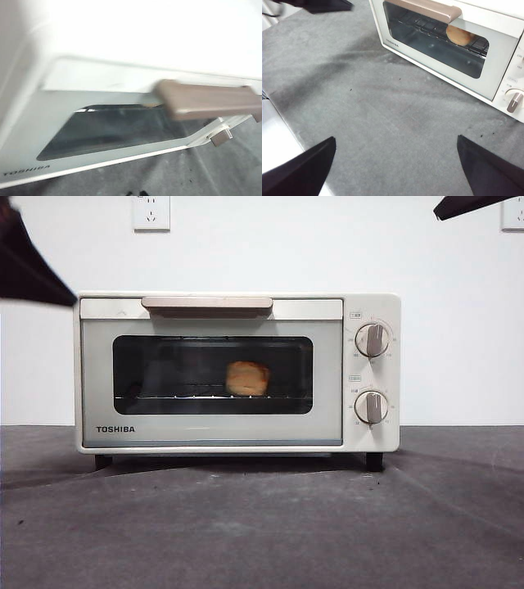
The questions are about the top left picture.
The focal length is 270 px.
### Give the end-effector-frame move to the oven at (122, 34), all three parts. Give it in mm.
left by 8, up by 72, forward by 37

